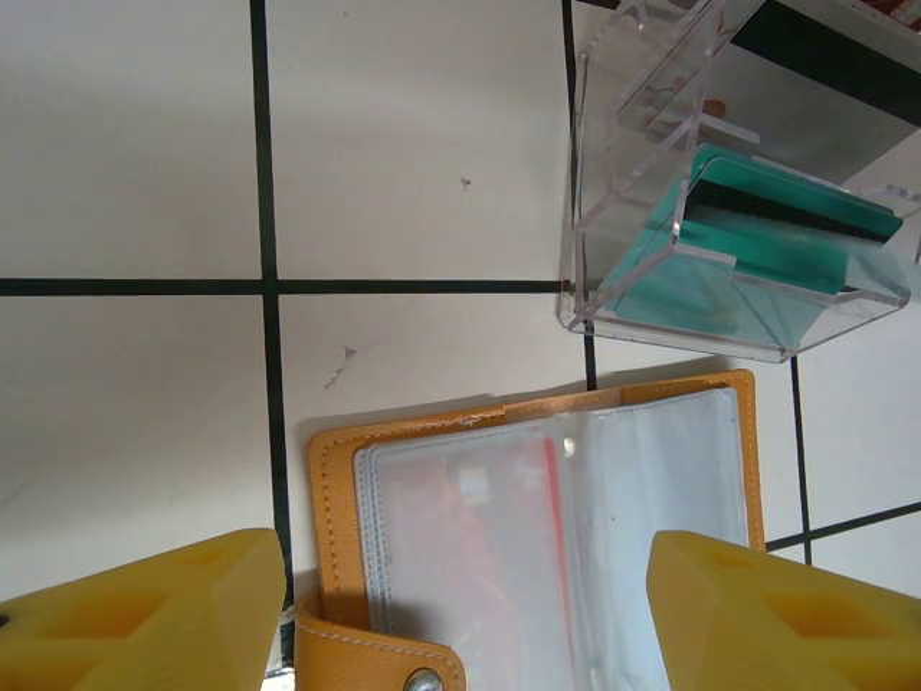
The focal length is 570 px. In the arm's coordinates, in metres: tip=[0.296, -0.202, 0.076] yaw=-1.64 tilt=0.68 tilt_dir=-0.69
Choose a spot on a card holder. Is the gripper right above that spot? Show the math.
Card holder: pixel (338, 461)
Spot straight below the gripper: (359, 493)
Offset right in the image ≈ -0.006 m
Offset up in the image ≈ 0.009 m
Image right, in the arm's axes = (cos(yaw), sin(yaw)) = (cos(-1.64), sin(-1.64)) = (-0.069, -0.998)
Image up, in the arm's axes = (-sin(yaw), cos(yaw)) = (0.998, -0.069)
Move = offset right · image right + offset up · image up = -0.006 · (-0.069, -0.998) + 0.009 · (0.998, -0.069) = (0.009, 0.005) m
Goal = tip + move = (0.296, -0.202) + (0.009, 0.005) = (0.305, -0.197) m
Distance to move = √(0.009² + 0.005²) = 0.010 m
Lined up (within 0.02 m)? 0.010 < 0.02, so yes
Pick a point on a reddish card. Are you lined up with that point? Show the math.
Reddish card: pixel (482, 526)
Spot straight below the gripper: (359, 493)
Offset right in the image ≈ 0.036 m
Offset up in the image ≈ -0.012 m
Image right, in the arm's axes = (cos(yaw), sin(yaw)) = (cos(-1.64), sin(-1.64)) = (-0.069, -0.998)
Image up, in the arm's axes = (-sin(yaw), cos(yaw)) = (0.998, -0.069)
Move = offset right · image right + offset up · image up = 0.036 · (-0.069, -0.998) + (-0.012) · (0.998, -0.069) = (-0.014, -0.035) m
Goal = tip + move = (0.296, -0.202) + (-0.014, -0.035) = (0.282, -0.237) m
Distance to move = √((-0.014)² + (-0.035)²) = 0.038 m
Lined up (within 0.02 m)? 0.038 ≥ 0.02, so no
